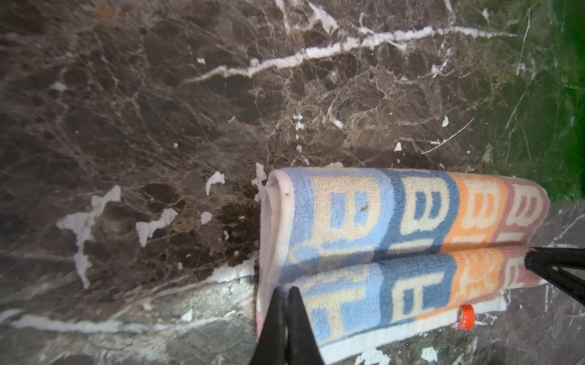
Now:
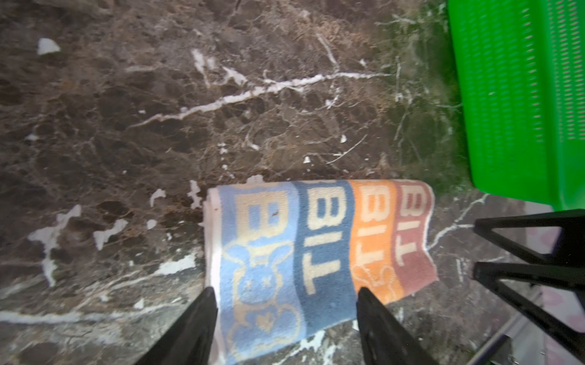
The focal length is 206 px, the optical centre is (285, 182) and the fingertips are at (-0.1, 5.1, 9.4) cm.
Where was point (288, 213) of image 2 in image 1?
[381, 209]
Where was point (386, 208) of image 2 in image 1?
[493, 212]
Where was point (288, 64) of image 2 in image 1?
[393, 7]
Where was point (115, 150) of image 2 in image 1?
[165, 113]
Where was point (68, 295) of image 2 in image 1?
[105, 300]
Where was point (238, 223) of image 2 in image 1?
[316, 217]
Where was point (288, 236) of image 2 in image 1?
[373, 241]
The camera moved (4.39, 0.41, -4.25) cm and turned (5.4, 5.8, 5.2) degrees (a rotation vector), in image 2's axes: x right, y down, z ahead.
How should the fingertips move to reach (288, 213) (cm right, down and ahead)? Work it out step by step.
Same point in image 1: (381, 209)
Lens distortion: small
Without the rotation = (381, 209) rotated by (-5.4, -5.8, -5.2) degrees = (361, 220)
Shift in x = 361 - 288 = 73 px
Pixels from centre = 361 - 285 = 76 px
Depth = (focal length * move right - pixels from centre * move ahead) / shift = (206 * 4.39 - 76 * (-4.25)) / 73 = (904.34 - (-323)) / 73 = 1227.34 / 73 = 16.8 cm
Right of the camera = (x - centre x) * depth / focal length = (288 - 285) * 16.8 / 206 = 0.2 cm
Down from the camera = (y - centre y) * depth / focal length = (213 - 182) * 16.8 / 206 = 2.5 cm
From the fingertips = (right, down, depth) - fingertips = (0.2, 2.5, 16.8) - (-0.1, 5.1, 9.4) = (0.3, -2.6, 7.4) cm
Between the fingers? no
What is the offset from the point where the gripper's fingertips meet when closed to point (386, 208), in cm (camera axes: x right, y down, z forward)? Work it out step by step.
Same point in image 1: (493, 212)
Lens distortion: small
Without the rotation = (493, 212) rotated by (-5.4, -5.8, -5.2) degrees = (459, 212)
Shift in x = 459 - 386 = 73 px
Pixels from centre = 459 - 285 = 174 px
Depth = (focal length * move right - pixels from centre * move ahead) / shift = (206 * 4.39 - 174 * (-4.25)) / 73 = (904.34 - (-739.5)) / 73 = 1643.84 / 73 = 22.5 cm
Right of the camera ~ 11.1 cm
Down from the camera ~ 2.7 cm
From the fingertips = (right, down, depth) - fingertips = (11.1, 2.7, 22.5) - (-0.1, 5.1, 9.4) = (11.2, -2.4, 13.1) cm
Between the fingers? no
